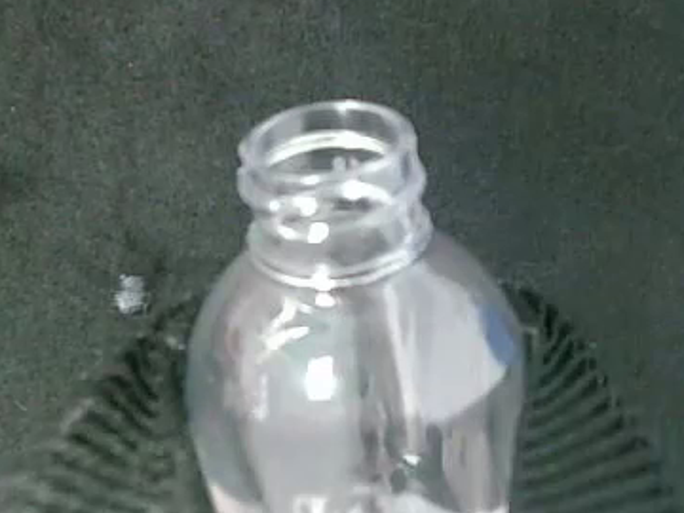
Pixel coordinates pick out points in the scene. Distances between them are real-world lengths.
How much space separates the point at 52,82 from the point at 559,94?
123 mm

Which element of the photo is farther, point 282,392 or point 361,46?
point 361,46

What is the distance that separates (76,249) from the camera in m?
0.213

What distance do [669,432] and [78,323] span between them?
6.27 inches

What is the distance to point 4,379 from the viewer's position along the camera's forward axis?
0.719 feet

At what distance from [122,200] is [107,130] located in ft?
0.056

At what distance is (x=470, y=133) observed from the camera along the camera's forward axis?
21.4 cm

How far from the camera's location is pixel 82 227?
0.212 meters

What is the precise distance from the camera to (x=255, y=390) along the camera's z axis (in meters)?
0.111

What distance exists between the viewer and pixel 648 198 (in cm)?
22.2

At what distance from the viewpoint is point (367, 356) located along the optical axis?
0.357 feet

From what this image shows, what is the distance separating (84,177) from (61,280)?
2.6 centimetres

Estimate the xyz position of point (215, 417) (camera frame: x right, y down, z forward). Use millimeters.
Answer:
(-16, 20, 113)

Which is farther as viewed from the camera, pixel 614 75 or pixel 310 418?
pixel 614 75

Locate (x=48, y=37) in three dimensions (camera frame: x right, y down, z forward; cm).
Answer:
(-6.7, -5.1, 20.1)

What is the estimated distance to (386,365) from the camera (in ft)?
0.357

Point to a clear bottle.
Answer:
(348, 403)
